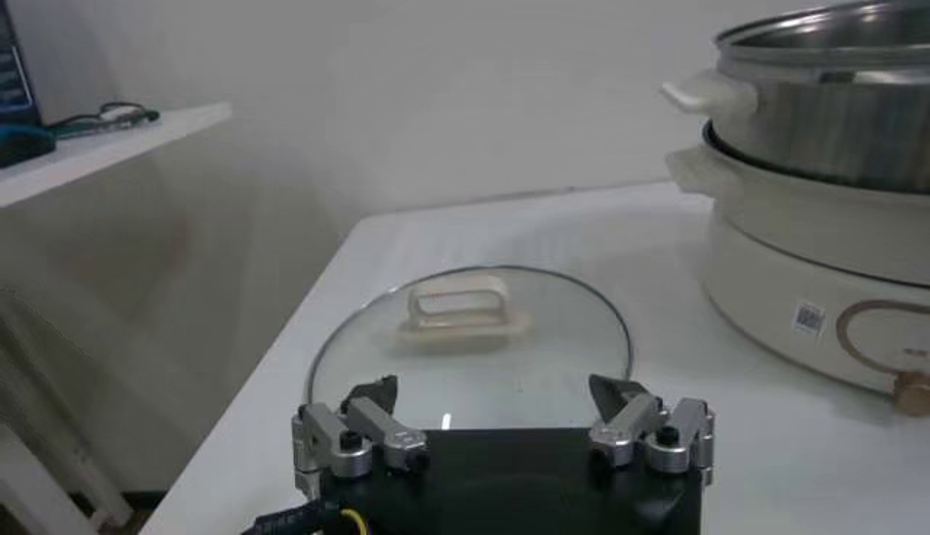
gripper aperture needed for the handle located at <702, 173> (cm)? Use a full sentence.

The handle located at <702, 173> has a width of 3.3 cm.

